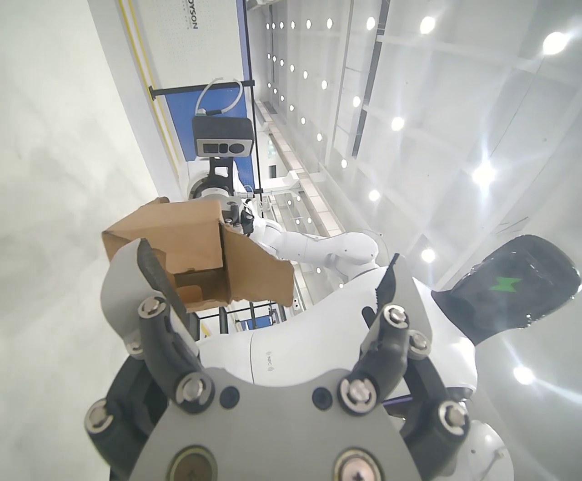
<question>camera-to-spot at pixel (307,20) minus camera-to-spot at pixel (313,364)?</question>
<answer>I'd say 504.0 cm.</answer>
<question>Is the spot at pixel (327,283) nearer to the point the photo was taken from than the spot at pixel (464,357)? (yes/no)</question>
<answer>No.</answer>
<question>What distance separates the spot at pixel (307,20) from the spot at pixel (464,357)?</question>
<answer>~804.5 cm</answer>
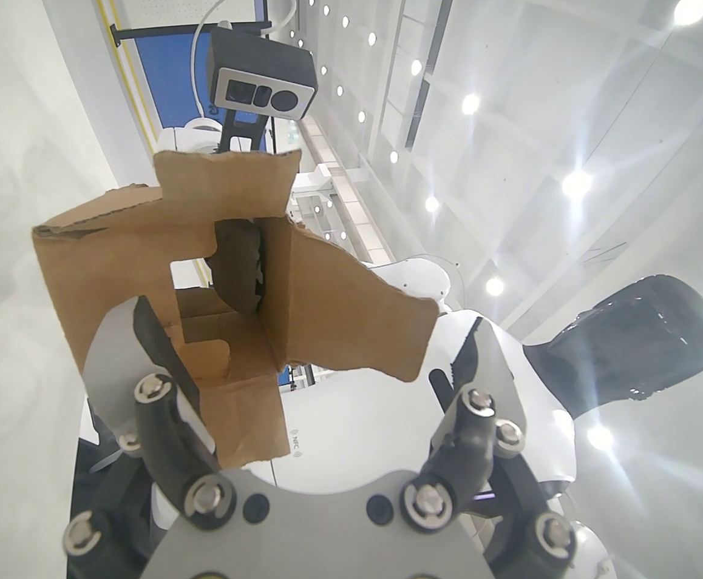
<question>camera-to-spot at pixel (616,196) minus camera-to-spot at pixel (569,462)?</question>
<answer>I'd say 301.6 cm.</answer>
<question>Is the spot at pixel (567,246) nearer to the point the photo was taken from than the spot at pixel (100,314)? (yes/no)</question>
<answer>No.</answer>
<question>What distance separates the spot at pixel (532,446) from the spot at pixel (569,462)?</question>
<answer>~8.3 cm</answer>
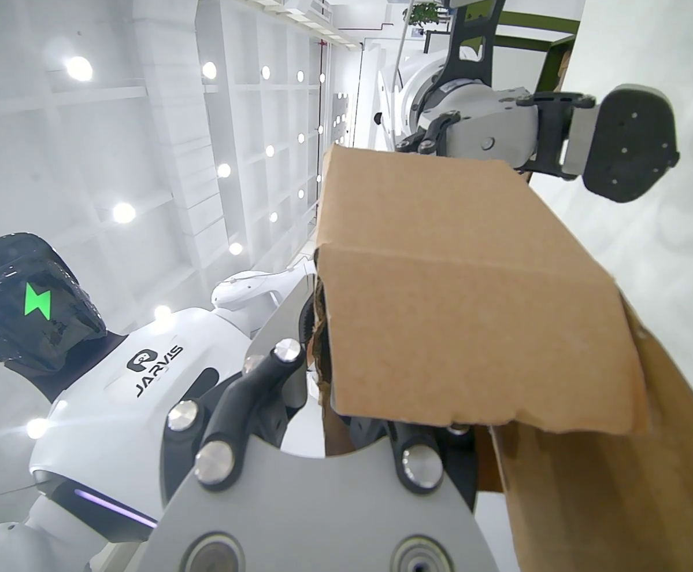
<question>camera-to-spot at pixel (239,124) minus camera-to-spot at pixel (504,48)?</question>
<answer>I'd say 368.7 cm.</answer>
<question>Is the spot at pixel (476,193) nearer to the point the photo was taken from than the spot at pixel (160,410)? (yes/no)</question>
<answer>Yes.</answer>
<question>What distance separates the spot at pixel (397,192) from the spot at pixel (160,410)?</question>
<answer>~34.2 cm</answer>
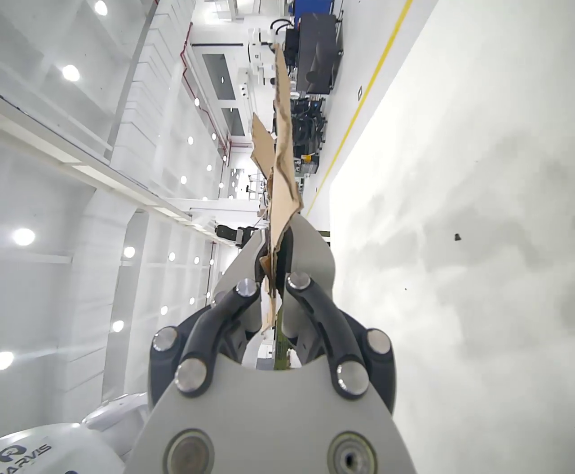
<question>camera-to-spot at pixel (137,142) minus camera-to-spot at pixel (56,309)?</question>
<answer>I'd say 103.6 cm.</answer>
<question>Is the spot at pixel (165,50) nearer to the point the photo was taken from than the spot at pixel (396,145)? (yes/no)</question>
<answer>No.</answer>
<question>What distance separates the spot at pixel (143,41) from the spot at pixel (113,313)?</question>
<answer>~580.7 cm</answer>
